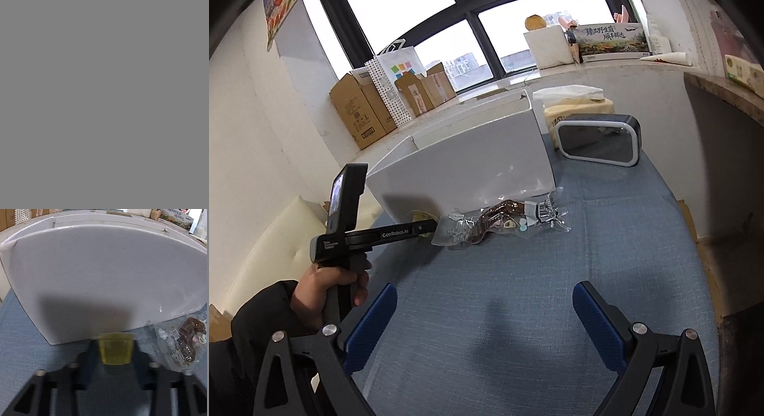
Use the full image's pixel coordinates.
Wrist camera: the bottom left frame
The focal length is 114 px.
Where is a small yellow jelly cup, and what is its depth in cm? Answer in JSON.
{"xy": [115, 349], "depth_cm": 10.7}
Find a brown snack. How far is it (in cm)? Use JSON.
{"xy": [188, 339], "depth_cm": 14.0}
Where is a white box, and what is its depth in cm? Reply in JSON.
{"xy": [109, 274], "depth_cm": 6.8}
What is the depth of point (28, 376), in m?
0.088
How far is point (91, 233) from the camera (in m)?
0.044
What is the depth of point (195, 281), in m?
0.103
